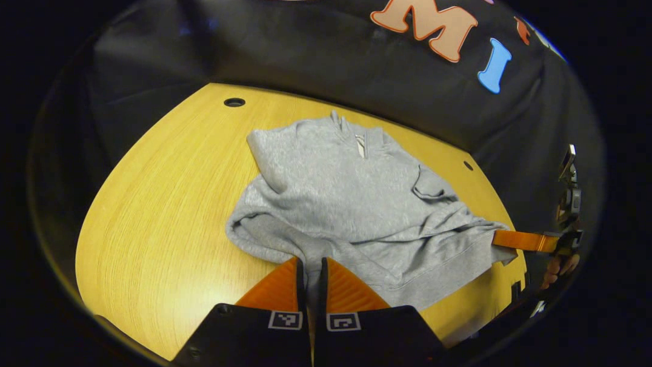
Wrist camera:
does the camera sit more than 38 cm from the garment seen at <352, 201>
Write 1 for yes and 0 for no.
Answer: 0
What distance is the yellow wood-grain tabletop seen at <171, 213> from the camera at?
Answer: ~18.6 cm
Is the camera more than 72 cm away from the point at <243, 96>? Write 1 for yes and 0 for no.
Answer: 0
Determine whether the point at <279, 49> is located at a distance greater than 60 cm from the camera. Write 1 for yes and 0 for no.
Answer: 0
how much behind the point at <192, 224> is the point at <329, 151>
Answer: ~14.1 cm
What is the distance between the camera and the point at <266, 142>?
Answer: ~28.0 cm
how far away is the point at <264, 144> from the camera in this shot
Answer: ~27.6 cm
